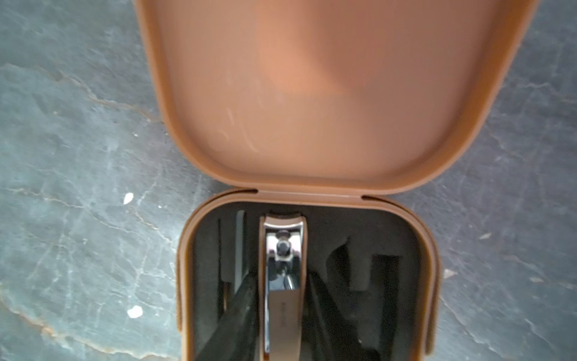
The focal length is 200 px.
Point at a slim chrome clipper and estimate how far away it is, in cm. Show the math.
Position in the image: (283, 232)
Endpoints: (259, 288), (304, 289)
Apparent size = √((304 − 259)² + (289 − 288)²) = 45 px
True size ≈ 1.9 cm
Distance from the camera = focal length × true size / apparent size = 200 × 1.9 / 45 = 8.4 cm
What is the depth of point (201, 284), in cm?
9.3
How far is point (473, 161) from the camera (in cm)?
9.6
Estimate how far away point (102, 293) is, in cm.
11.1
